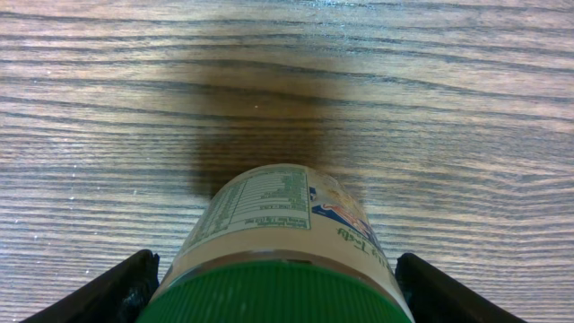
Which is closer: the surface at (363, 81), the surface at (293, 259)?
Answer:
the surface at (293, 259)
Taking depth into account, what's the distance between the surface at (493, 45) and the surface at (363, 81) in cm?
Answer:
about 4.5 cm
How far away from the viewer does the surface at (274, 136) sit in cm?
Answer:
about 11.1 cm
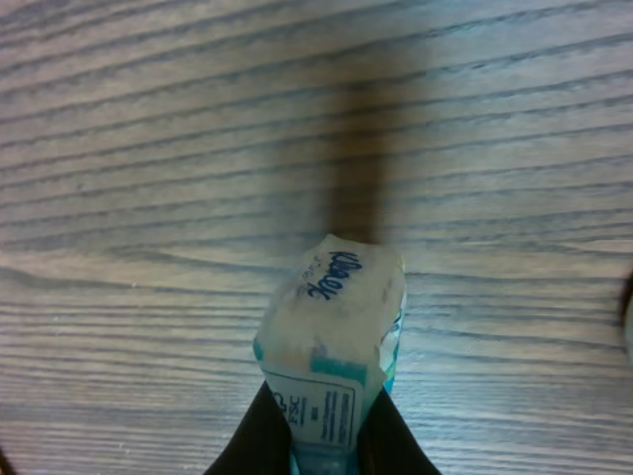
Taking depth into account, what's the distance between the surface at (485, 110) and the surface at (103, 100) in cm?
Answer:
about 11.8 cm
How far away from the viewer does the surface at (201, 226) sit in cm?
Answer:
about 14.8 cm
